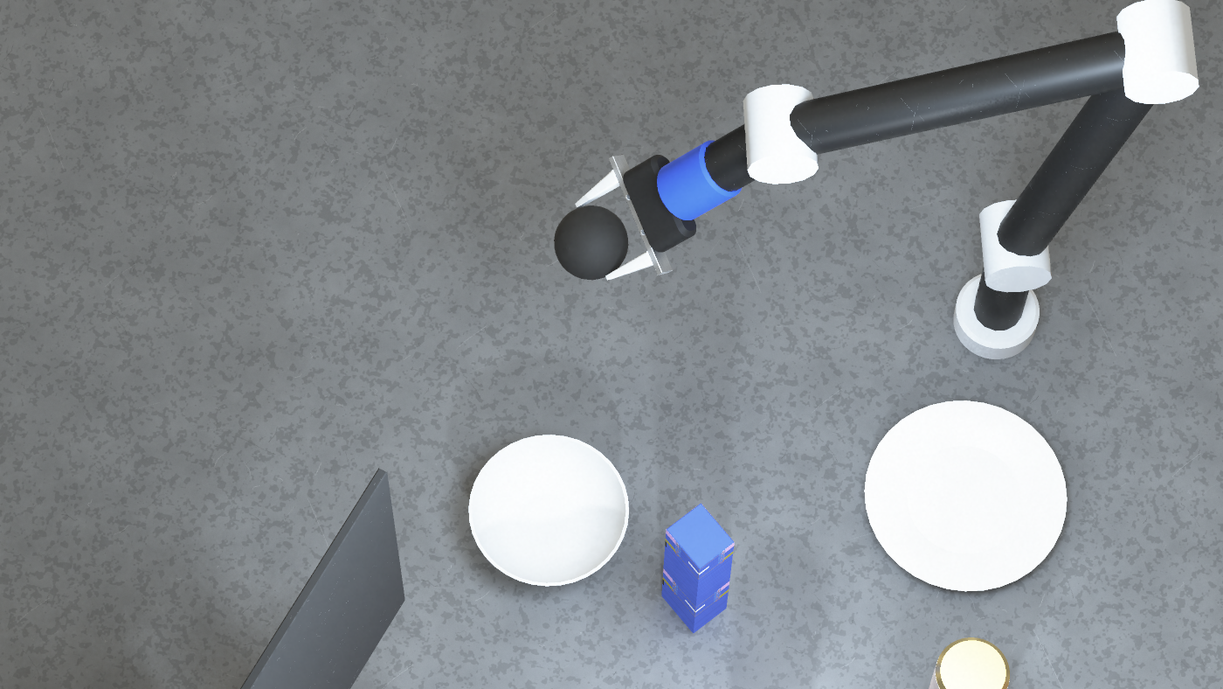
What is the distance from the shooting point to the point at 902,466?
134.59 inches

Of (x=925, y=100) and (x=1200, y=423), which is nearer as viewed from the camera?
(x=925, y=100)

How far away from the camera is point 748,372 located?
3.46 meters

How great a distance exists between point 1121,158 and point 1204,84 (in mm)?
118

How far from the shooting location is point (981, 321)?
3442 millimetres

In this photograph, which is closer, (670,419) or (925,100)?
(925,100)

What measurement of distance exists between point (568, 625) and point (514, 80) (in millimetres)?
562

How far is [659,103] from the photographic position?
3.57 metres

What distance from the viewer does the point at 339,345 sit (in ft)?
11.38

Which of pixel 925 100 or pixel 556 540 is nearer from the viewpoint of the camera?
pixel 925 100

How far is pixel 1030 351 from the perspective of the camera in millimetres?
3473

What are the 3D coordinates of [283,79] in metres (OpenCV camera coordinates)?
(-0.321, -0.260, 3.575)

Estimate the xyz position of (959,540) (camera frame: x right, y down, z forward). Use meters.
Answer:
(0.324, 0.183, 3.396)

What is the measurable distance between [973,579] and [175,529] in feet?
2.44

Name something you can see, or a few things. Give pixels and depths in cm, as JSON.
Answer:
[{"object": "plate", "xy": [965, 496], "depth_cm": 341.3}, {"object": "box", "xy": [697, 567], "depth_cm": 319.5}]

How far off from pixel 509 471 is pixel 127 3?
630mm

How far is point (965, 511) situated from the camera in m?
3.41

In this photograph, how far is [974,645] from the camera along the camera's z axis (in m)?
3.23
